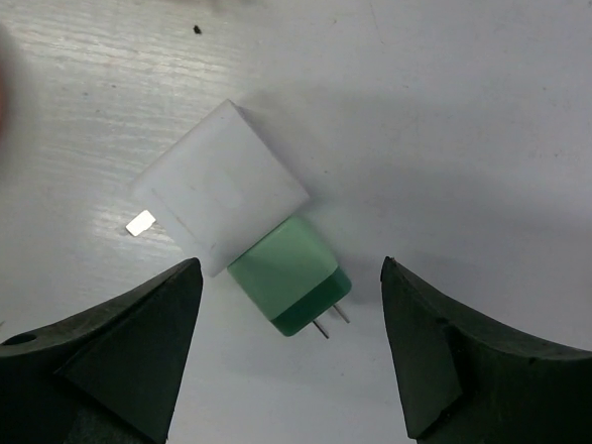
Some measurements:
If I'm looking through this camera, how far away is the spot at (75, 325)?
approximately 9 cm
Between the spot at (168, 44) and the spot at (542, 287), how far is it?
approximately 22 cm
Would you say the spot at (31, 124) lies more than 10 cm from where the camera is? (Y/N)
Y
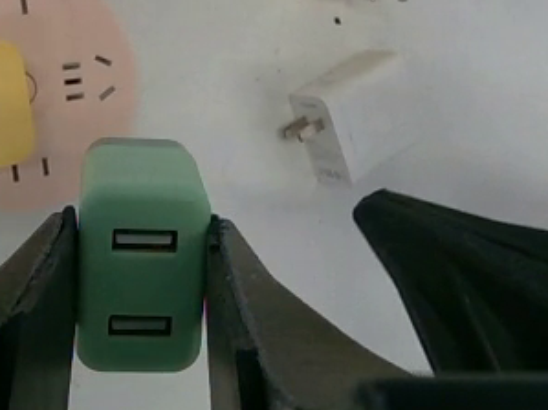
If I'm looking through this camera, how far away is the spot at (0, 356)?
approximately 8 cm
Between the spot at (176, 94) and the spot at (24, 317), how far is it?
approximately 26 cm
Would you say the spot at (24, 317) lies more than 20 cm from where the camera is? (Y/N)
N
